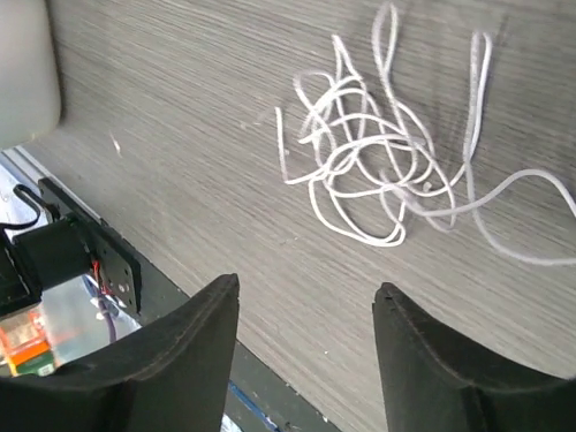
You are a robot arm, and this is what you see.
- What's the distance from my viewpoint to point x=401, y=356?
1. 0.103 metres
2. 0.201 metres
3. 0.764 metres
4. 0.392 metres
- 1. 0.103 metres
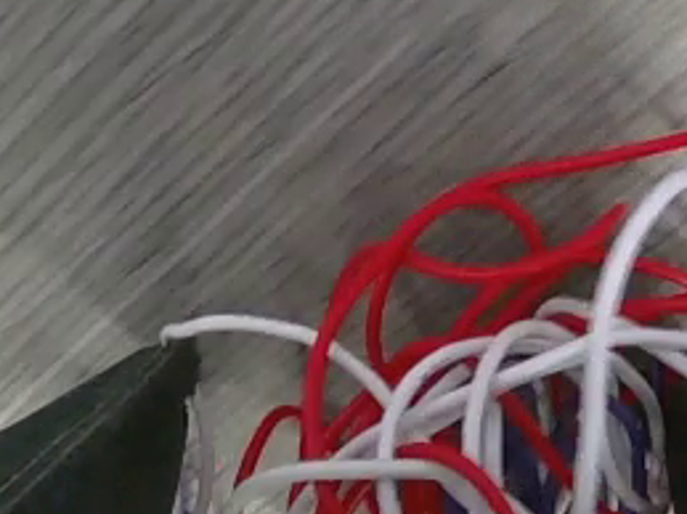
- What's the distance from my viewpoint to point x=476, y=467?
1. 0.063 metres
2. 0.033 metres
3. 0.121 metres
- 3. 0.121 metres
